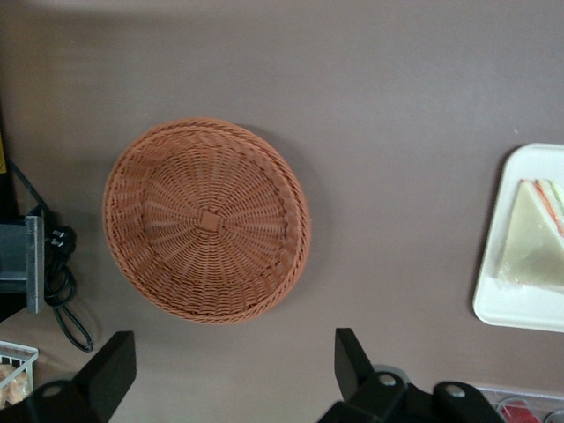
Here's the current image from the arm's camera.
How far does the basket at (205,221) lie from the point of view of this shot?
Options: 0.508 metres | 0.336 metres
0.508 metres
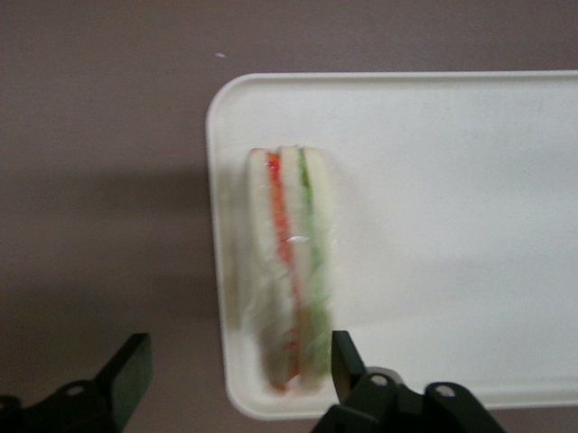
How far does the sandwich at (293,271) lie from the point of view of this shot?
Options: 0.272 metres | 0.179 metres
0.179 metres
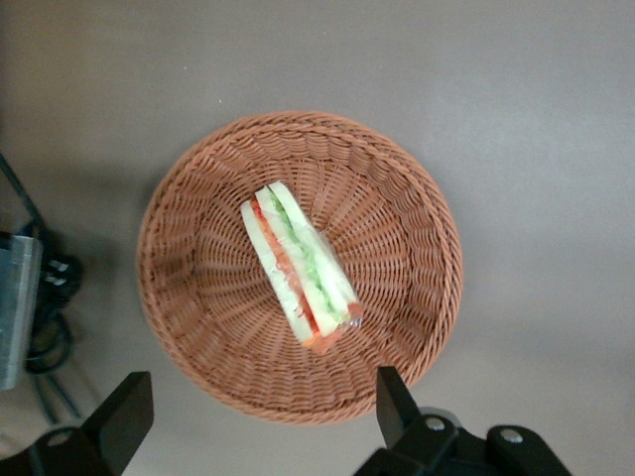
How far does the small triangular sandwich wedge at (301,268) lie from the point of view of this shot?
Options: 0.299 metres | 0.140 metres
0.299 metres
